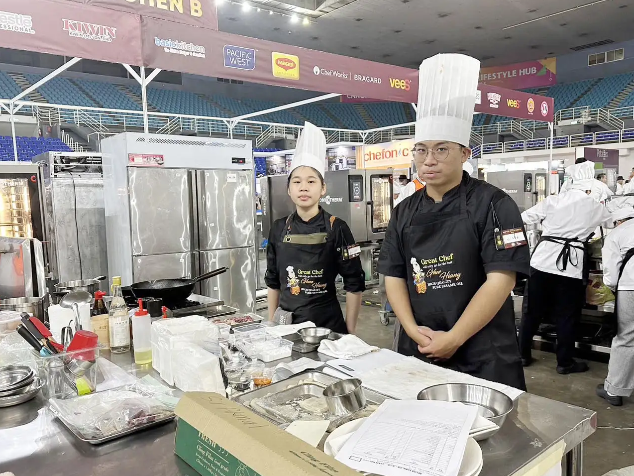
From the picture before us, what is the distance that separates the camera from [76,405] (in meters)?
1.41

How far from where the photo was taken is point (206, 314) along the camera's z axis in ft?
8.14

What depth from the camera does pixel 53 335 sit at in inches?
80.1

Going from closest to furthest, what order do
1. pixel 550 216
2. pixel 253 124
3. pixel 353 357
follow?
pixel 353 357 → pixel 550 216 → pixel 253 124

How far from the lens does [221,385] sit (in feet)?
4.89

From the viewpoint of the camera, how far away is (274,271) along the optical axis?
3.02 meters

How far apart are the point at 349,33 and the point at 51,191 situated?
12.0 m

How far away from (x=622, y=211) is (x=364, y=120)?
18172 millimetres

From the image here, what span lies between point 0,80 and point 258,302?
15046 mm

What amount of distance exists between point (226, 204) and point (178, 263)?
812 mm

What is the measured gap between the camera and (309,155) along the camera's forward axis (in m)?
2.98

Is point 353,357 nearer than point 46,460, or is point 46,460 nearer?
point 46,460

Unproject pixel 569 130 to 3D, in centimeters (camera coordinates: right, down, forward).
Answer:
(975, -413, 1938)

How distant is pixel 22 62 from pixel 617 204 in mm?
18985

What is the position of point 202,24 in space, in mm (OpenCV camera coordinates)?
(-1042, -1939, 4563)

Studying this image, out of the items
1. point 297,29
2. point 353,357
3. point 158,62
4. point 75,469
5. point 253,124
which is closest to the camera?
point 75,469

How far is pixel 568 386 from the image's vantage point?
13.5 feet

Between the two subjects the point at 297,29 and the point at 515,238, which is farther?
the point at 297,29

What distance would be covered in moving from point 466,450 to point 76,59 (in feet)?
11.5

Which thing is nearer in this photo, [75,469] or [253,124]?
[75,469]

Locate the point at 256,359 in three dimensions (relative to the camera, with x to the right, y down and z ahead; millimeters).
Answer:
(-222, 442, 1795)

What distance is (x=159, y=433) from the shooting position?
4.26 feet

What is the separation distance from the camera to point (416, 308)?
7.23ft
